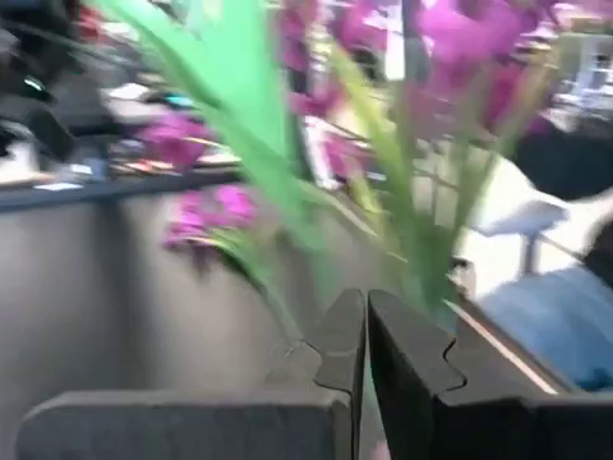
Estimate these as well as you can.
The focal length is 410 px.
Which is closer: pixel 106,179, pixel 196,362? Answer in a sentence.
Of the two, pixel 106,179 and pixel 196,362, the one nearest the camera is pixel 196,362.
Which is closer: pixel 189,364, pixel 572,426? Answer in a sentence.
Of the two, pixel 189,364 and pixel 572,426, the one nearest the camera is pixel 572,426.
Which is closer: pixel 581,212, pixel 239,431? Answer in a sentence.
Of the two, pixel 581,212 and pixel 239,431, the one nearest the camera is pixel 239,431.
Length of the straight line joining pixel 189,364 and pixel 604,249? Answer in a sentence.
A straight line from pixel 189,364 to pixel 604,249 would be 26.3 in long.
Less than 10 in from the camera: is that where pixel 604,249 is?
Nope.
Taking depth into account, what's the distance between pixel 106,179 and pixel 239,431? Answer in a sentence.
Measured point to point, pixel 106,179 and pixel 239,431 are 30.5 in apart.
